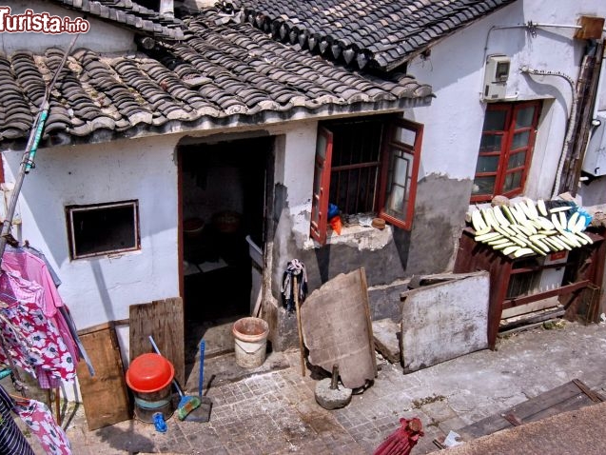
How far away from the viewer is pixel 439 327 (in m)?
10.3

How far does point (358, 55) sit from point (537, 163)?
4575mm

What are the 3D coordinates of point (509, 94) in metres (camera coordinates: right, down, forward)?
(3.44, -2.21, 10.78)

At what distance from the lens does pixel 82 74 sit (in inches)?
333

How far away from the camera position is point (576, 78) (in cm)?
1164

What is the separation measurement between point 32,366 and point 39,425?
1332 mm

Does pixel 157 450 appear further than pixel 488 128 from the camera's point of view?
No

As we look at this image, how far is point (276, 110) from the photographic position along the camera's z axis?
817 cm

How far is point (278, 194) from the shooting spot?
966 cm

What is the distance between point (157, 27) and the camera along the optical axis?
9.11 m

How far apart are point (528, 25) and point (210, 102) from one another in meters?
5.73

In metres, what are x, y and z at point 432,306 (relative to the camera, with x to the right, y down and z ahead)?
(2.04, 1.25, 10.17)

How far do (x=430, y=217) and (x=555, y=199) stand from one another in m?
2.92

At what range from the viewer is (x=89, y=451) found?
8185mm

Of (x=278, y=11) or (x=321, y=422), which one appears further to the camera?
(x=278, y=11)

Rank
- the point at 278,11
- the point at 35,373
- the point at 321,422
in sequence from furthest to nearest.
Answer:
the point at 278,11
the point at 321,422
the point at 35,373

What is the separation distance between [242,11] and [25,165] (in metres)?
6.89

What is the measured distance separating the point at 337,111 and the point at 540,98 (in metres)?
4.62

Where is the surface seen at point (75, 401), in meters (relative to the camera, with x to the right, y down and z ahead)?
(-3.18, 2.43, 8.93)

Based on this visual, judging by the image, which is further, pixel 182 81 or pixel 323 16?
pixel 323 16

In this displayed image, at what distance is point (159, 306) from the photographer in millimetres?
9036

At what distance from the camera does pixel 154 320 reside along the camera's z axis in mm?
9019

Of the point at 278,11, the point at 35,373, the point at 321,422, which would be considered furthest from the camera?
the point at 278,11
